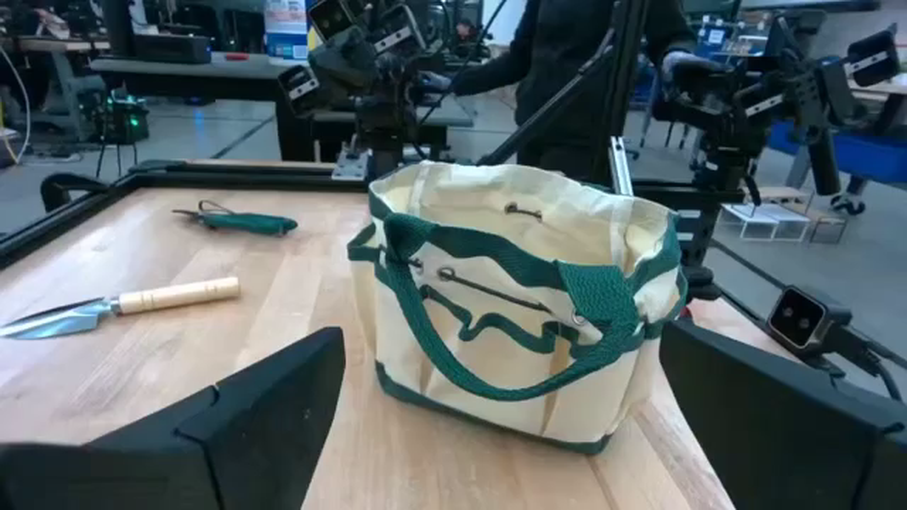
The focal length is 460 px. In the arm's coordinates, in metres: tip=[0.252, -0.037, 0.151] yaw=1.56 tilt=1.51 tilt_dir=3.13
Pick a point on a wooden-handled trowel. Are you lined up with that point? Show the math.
Wooden-handled trowel: at (71, 319)
Spot straight below the gripper: below the picture
Gap right in the picture ≈ -0.314 m
Gap up in the picture ≈ 0.223 m
Picture right, in the arm's axes = (cos(yaw), sin(yaw)) = (cos(1.56), sin(1.56)) = (0.011, 1.000)
Picture up, in the arm's axes = (-sin(yaw), cos(yaw)) = (-1.000, 0.011)
Move = gap right × picture right + gap up × picture up = -0.314 × (0.011, 1.000) + 0.223 × (-1.000, 0.011) = (-0.226, -0.312) m
Target = tip + move = (0.252, -0.037) + (-0.226, -0.312) = (0.026, -0.349) m
Distance to move = √((-0.226)² + (-0.312)²) = 0.385 m
Lined up (within 0.02 m)? 0.385 ≥ 0.02, so no
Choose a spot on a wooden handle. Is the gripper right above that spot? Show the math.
Wooden handle: at (216, 289)
Spot straight below the gripper: below the picture
Gap right in the picture ≈ -0.222 m
Gap up in the picture ≈ 0.276 m
Picture right, in the arm's axes = (cos(yaw), sin(yaw)) = (cos(1.56), sin(1.56)) = (0.011, 1.000)
Picture up, in the arm's axes = (-sin(yaw), cos(yaw)) = (-1.000, 0.011)
Move = gap right × picture right + gap up × picture up = -0.222 × (0.011, 1.000) + 0.276 × (-1.000, 0.011) = (-0.278, -0.219) m
Target = tip + move = (0.252, -0.037) + (-0.278, -0.219) = (-0.026, -0.256) m
Distance to move = √((-0.278)² + (-0.219)²) = 0.354 m
Lined up (within 0.02 m)? 0.354 ≥ 0.02, so no
